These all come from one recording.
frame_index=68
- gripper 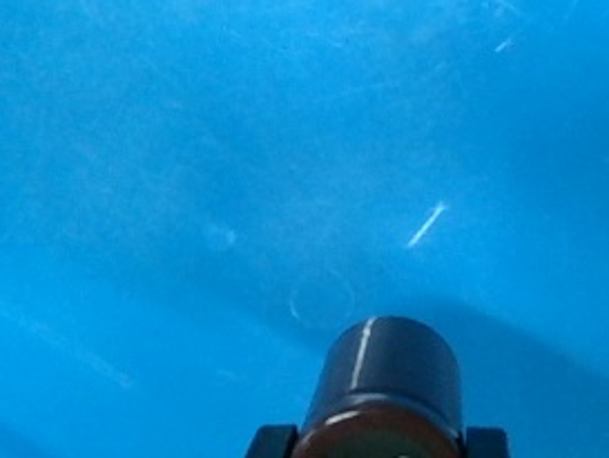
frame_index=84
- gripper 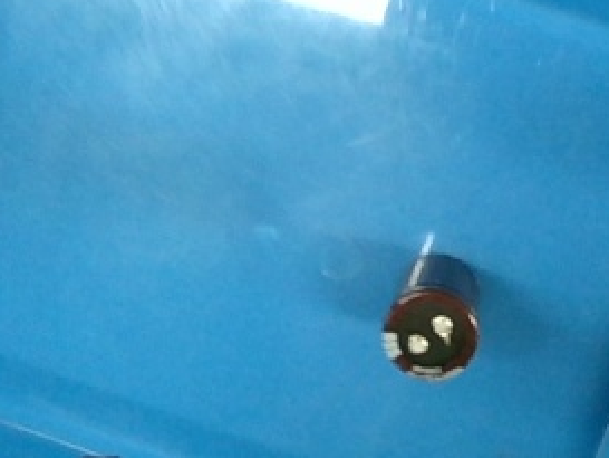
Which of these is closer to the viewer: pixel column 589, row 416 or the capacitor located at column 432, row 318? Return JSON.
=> {"answer": "capacitor located at column 432, row 318"}
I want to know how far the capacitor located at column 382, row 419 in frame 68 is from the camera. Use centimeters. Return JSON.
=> {"answer_cm": 15.0}
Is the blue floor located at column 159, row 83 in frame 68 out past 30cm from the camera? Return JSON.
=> {"answer": false}
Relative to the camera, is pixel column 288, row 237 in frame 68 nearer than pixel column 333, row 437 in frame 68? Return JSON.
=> {"answer": false}
